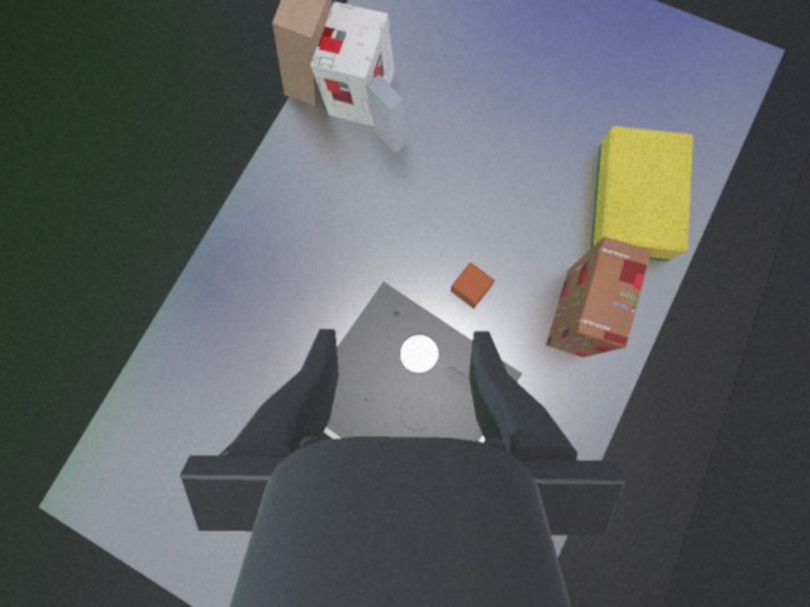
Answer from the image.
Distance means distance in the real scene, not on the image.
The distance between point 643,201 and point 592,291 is 12.7 centimeters.
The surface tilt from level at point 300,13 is 13 degrees.
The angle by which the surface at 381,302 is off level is 0 degrees.
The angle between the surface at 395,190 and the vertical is 90 degrees.
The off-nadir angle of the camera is 11 degrees.
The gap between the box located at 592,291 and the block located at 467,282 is 5.9 centimeters.
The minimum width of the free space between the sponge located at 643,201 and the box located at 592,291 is 2.2 centimeters.
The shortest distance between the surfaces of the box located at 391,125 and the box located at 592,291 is 18.9 centimeters.
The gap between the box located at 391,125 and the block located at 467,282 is 13.1 centimeters.
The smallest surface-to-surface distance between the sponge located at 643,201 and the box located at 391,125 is 17.6 centimeters.
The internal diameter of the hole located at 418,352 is 3.2 centimeters.
